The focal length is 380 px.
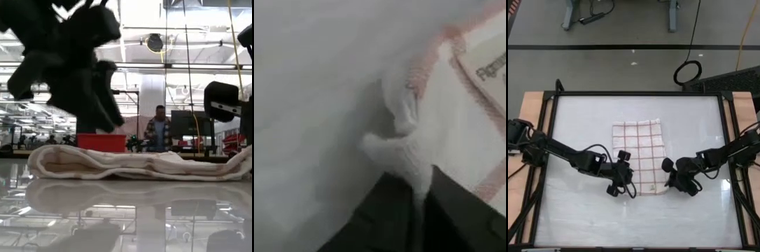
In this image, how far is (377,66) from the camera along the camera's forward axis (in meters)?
0.146

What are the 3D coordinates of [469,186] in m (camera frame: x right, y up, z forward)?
(0.032, -0.021, 0.135)

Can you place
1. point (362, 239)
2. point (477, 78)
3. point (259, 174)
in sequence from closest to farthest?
point (362, 239) → point (259, 174) → point (477, 78)

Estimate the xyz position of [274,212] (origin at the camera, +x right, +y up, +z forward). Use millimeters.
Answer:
(-32, -26, 113)

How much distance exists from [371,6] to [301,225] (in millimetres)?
91

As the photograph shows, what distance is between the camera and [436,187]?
0.295 feet

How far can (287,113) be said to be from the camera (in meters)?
0.126

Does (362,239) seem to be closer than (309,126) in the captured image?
Yes

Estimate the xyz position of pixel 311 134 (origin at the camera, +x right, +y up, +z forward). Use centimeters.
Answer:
(-2.3, -0.3, 12.7)

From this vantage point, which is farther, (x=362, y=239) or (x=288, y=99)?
(x=288, y=99)

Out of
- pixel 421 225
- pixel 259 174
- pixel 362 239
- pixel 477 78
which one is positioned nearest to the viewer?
pixel 362 239

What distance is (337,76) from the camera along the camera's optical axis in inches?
5.42

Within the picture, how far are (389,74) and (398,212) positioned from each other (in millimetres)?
75

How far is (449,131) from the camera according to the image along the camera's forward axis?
138 millimetres

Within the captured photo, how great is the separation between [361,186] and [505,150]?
5.9cm

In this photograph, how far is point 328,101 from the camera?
0.133 metres

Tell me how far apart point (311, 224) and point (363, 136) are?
0.035 metres

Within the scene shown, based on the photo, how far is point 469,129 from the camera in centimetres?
14.2

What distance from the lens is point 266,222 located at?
11.1cm

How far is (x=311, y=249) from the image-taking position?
0.113 m

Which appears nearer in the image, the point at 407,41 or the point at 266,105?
the point at 266,105

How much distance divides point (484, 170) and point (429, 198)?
6.0cm

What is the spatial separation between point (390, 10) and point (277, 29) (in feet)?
0.161
